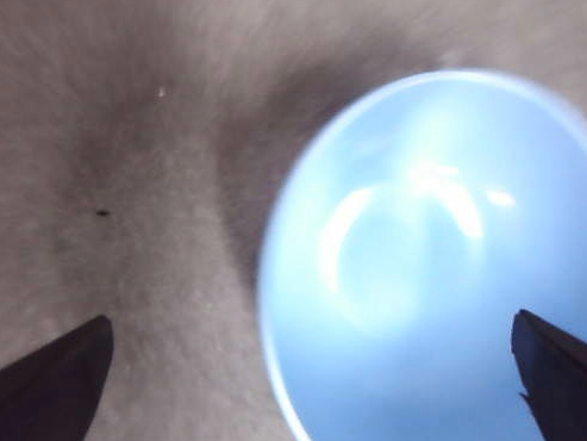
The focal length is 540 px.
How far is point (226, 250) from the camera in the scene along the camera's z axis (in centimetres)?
19.6

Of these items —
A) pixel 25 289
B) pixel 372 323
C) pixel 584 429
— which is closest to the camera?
pixel 584 429

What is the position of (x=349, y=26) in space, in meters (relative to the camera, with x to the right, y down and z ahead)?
(0.022, -0.075, 0.207)

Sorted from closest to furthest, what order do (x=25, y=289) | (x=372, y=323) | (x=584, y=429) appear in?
(x=584, y=429), (x=25, y=289), (x=372, y=323)

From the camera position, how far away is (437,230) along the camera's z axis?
0.213 meters

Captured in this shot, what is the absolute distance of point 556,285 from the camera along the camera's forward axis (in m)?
0.212

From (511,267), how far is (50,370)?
17.6 centimetres

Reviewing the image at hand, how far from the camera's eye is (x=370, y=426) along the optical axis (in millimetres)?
182

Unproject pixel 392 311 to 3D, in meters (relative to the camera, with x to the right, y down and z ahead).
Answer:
(0.038, 0.035, 0.208)

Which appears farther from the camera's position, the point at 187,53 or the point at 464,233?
the point at 464,233

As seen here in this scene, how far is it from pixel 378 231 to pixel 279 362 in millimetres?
68

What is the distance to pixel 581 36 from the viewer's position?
236 mm

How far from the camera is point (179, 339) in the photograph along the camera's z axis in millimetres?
191

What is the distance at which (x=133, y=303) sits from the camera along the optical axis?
187 mm

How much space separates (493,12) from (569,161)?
75 mm

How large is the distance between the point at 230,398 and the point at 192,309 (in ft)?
0.115

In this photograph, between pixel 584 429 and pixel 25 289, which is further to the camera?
pixel 25 289

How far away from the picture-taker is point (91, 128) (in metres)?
0.183

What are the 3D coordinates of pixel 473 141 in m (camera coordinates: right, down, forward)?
(0.066, -0.029, 0.194)

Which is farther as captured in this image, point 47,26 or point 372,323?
point 372,323

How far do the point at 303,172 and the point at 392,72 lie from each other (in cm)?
7.4

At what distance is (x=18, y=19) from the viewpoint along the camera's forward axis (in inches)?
6.99

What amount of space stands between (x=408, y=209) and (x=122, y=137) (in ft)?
0.355
